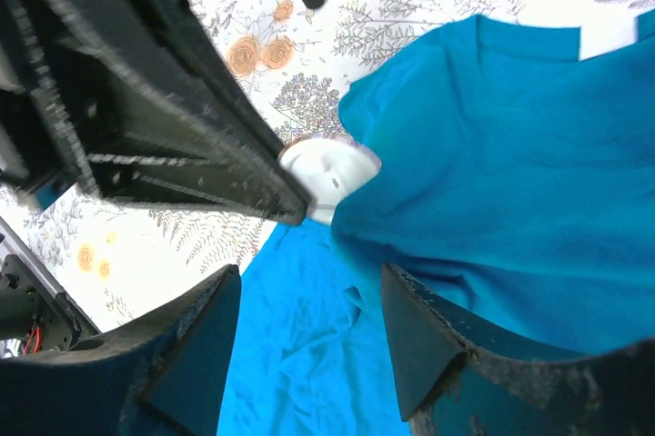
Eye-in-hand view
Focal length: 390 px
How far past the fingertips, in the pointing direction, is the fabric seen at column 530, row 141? 10.0 centimetres
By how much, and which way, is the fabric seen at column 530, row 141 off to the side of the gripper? right 12.8 centimetres
